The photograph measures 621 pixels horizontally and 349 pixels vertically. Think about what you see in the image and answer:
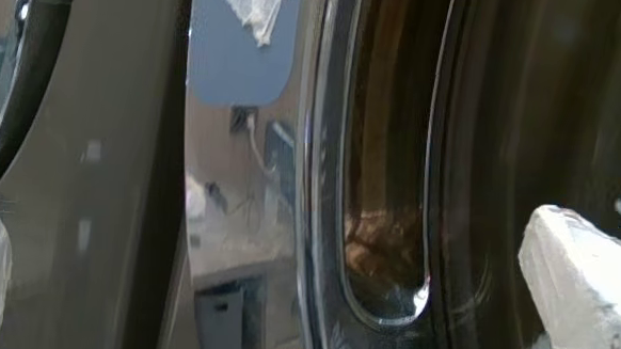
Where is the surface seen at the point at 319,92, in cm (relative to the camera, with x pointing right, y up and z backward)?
(0.1, 1.8, -16.1)

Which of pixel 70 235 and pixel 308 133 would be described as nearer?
pixel 308 133

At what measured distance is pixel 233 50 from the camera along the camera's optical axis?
0.591 ft

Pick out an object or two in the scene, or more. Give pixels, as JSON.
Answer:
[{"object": "dryer door", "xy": [591, 84]}]

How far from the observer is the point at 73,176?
378 mm

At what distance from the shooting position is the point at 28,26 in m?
0.385

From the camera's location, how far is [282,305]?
16.8cm

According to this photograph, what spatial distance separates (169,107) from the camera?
0.359 m

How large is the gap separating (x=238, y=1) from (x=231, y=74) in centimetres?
1.8

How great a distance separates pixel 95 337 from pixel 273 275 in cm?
26.1

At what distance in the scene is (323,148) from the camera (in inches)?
6.36

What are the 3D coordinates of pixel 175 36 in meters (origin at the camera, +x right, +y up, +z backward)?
(-0.069, 0.068, -0.350)

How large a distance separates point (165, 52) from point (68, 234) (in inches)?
4.70

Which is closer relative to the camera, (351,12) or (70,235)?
(351,12)

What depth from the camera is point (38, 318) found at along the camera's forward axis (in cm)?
40.6

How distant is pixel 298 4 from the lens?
16.3 centimetres

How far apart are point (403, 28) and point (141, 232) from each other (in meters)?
0.248
